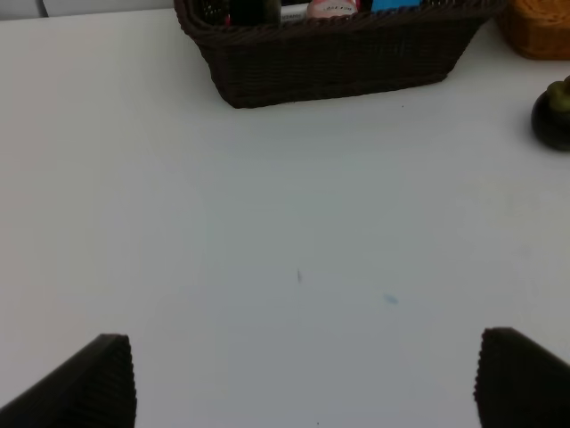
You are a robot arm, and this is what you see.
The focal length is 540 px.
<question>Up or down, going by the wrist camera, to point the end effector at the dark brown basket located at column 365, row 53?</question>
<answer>Up.</answer>
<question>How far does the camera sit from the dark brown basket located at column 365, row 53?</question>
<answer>About 0.483 m.</answer>
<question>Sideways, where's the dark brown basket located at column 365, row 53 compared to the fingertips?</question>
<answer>0.066 m to the right.</answer>
